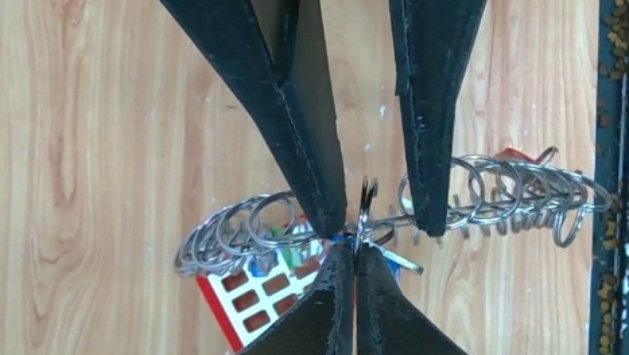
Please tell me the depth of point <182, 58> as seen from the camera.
16.2 in
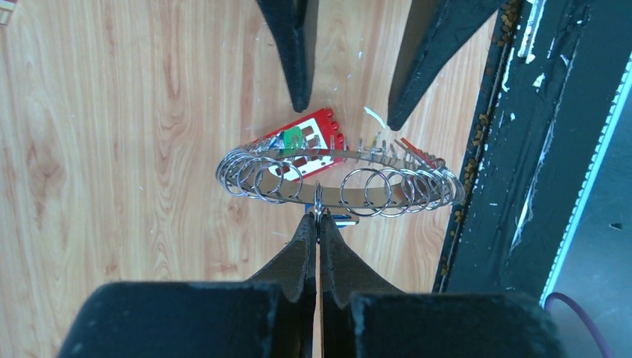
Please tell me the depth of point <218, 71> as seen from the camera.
15.2 in
